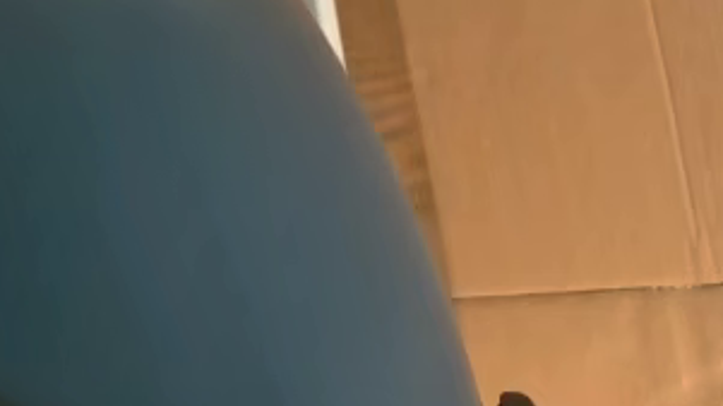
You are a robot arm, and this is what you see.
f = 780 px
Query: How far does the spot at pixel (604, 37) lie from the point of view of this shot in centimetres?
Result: 42.5
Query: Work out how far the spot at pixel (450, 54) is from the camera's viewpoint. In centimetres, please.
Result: 49.1
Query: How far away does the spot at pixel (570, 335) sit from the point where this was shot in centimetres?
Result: 47.0
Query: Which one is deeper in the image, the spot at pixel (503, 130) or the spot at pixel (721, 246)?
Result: spot at pixel (503, 130)
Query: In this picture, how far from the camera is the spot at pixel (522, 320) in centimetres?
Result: 49.1
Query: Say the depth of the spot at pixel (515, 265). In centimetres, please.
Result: 48.6
